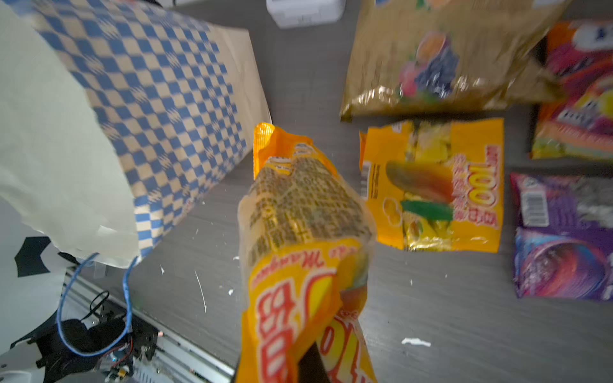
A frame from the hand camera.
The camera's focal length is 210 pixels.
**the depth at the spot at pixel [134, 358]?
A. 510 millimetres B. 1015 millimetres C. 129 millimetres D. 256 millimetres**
A

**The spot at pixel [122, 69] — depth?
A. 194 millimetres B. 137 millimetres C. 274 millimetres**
A

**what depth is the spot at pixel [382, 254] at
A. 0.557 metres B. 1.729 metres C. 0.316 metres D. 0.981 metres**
C

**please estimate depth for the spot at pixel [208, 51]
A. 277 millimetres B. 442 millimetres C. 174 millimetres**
A

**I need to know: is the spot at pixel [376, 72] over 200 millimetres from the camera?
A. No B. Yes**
B

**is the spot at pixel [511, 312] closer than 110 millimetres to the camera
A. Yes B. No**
B

